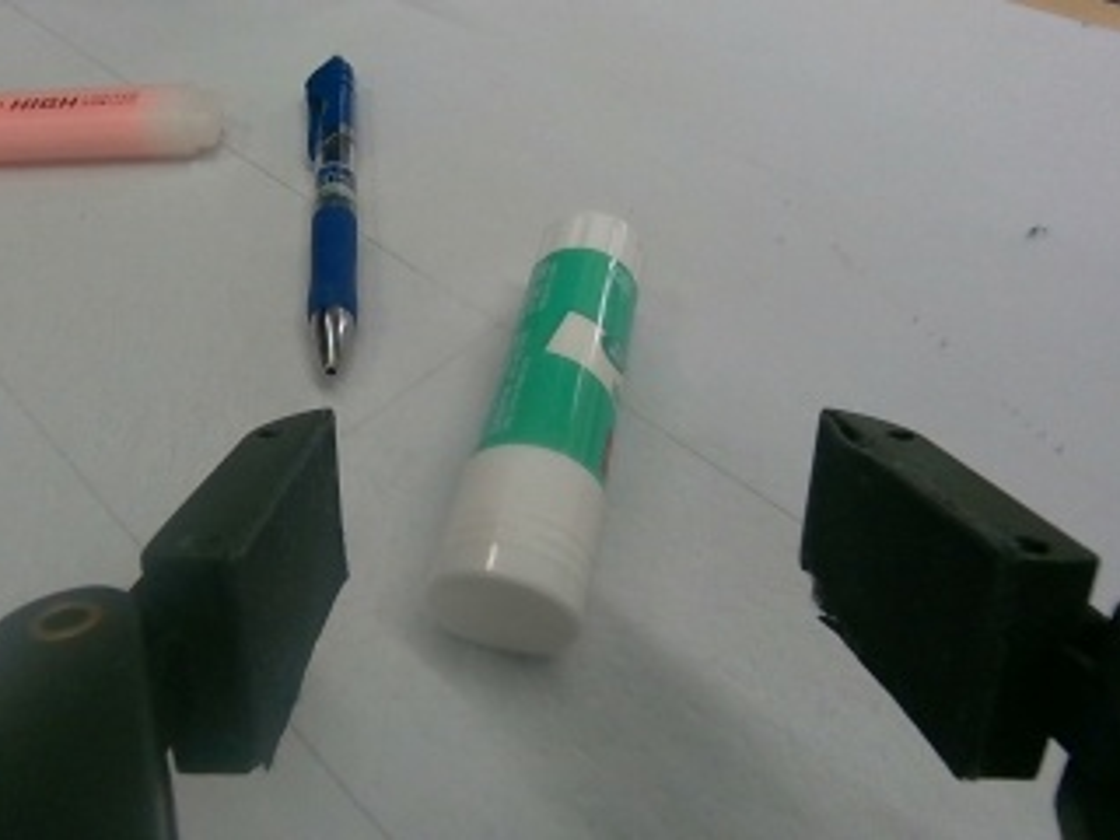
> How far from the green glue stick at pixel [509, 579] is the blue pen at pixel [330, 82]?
19.2 cm
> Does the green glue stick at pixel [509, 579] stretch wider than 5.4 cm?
no
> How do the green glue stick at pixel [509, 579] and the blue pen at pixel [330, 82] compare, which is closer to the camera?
the green glue stick
